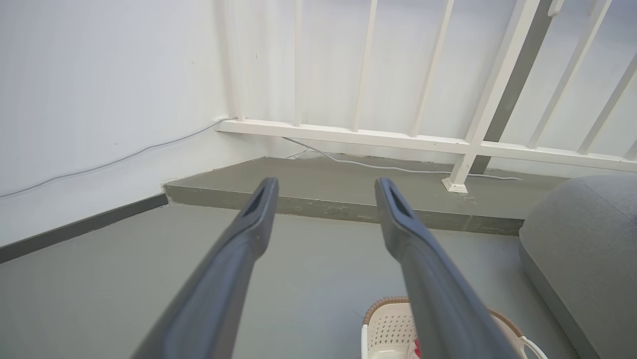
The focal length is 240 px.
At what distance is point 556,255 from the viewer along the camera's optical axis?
520mm

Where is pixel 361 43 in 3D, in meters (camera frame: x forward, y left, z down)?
(0.884, -0.162, -0.470)

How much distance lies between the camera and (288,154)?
103.2 centimetres

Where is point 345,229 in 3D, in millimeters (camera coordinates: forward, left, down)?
(782, -90, 189)

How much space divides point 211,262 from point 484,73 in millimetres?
1143

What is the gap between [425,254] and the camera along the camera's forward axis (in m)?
0.068

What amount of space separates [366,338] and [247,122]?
68.6cm

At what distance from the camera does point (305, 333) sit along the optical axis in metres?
0.515

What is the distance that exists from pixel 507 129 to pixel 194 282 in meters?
1.232

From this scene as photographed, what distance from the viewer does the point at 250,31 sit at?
2.434 ft

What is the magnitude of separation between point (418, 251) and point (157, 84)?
792 millimetres

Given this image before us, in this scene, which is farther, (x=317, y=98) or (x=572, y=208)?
(x=317, y=98)

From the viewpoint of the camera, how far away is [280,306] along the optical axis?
560 mm

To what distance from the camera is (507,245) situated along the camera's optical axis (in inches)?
29.94

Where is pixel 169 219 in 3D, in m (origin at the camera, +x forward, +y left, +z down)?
(0.771, 0.475, 0.156)

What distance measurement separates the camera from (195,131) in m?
0.777

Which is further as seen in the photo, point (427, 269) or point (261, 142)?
point (261, 142)

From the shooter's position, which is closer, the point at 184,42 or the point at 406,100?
the point at 184,42

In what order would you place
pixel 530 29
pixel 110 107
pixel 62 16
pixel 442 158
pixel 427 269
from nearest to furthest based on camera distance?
pixel 427 269, pixel 62 16, pixel 110 107, pixel 530 29, pixel 442 158

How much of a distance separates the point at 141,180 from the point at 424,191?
0.944 metres

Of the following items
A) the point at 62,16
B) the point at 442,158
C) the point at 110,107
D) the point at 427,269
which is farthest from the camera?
the point at 442,158

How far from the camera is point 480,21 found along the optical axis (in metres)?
0.812

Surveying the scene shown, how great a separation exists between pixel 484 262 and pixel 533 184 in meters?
0.506
